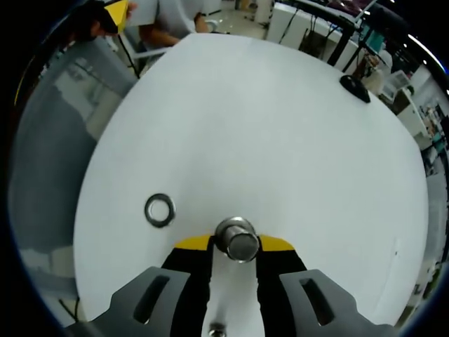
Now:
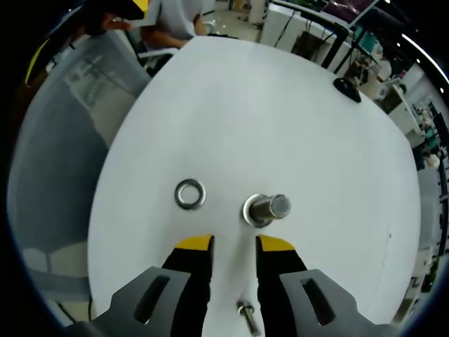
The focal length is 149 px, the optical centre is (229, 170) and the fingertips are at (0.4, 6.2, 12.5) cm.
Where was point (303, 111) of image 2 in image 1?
[304, 111]
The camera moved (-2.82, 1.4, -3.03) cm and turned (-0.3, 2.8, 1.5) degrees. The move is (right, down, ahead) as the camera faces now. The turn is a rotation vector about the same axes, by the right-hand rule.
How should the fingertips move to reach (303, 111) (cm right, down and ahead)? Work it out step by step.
Same point in image 1: (304, 111)
Lens distortion: too large to triangulate
Estimated depth ≈ 22.3 cm
Right of the camera ≈ 12.9 cm
Down from the camera ≈ -10.4 cm
Offset = (right, down, depth) − fingertips = (12.9, -10.4, 22.3) − (0.4, 6.2, 12.5) = (12.5, -16.6, 9.8) cm
Between the fingers? no
